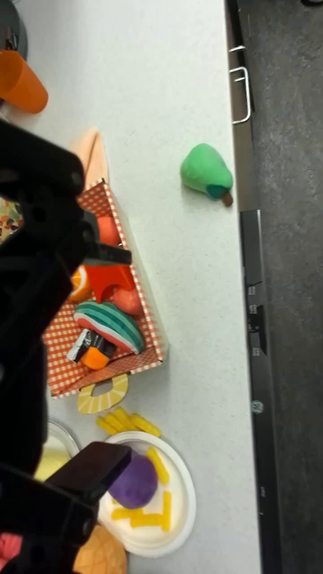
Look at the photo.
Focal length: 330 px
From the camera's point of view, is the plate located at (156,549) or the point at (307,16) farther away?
point at (307,16)
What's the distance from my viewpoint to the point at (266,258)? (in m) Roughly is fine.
1.33
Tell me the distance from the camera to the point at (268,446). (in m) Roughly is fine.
0.50
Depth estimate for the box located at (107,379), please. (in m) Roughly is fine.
0.44
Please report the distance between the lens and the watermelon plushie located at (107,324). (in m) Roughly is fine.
0.48
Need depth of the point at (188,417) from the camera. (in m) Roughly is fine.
0.49
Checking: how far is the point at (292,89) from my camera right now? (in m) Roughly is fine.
1.37
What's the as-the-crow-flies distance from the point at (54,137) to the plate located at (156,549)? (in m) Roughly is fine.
0.71
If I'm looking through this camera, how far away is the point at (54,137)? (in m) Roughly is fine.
0.62
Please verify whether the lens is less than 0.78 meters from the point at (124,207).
yes
